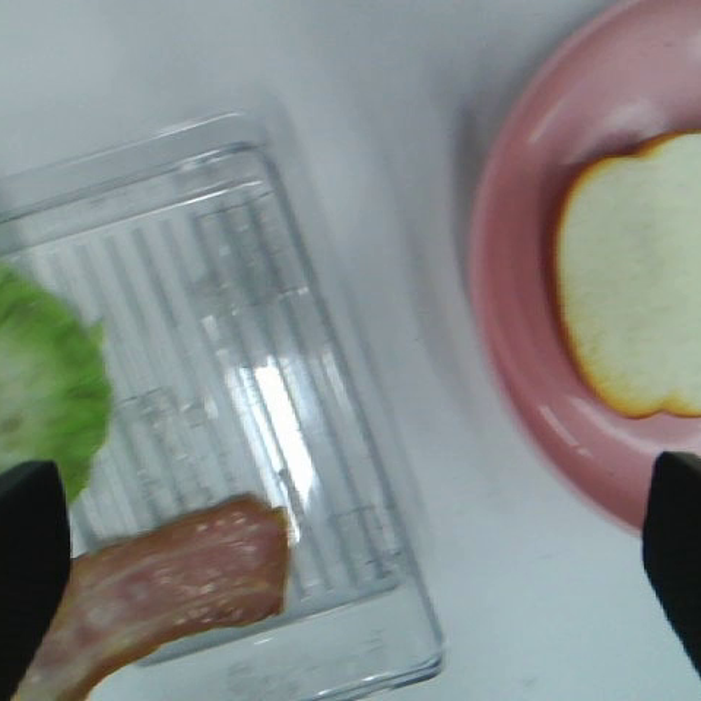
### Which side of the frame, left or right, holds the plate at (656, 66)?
right

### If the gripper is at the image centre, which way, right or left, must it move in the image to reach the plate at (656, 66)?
right

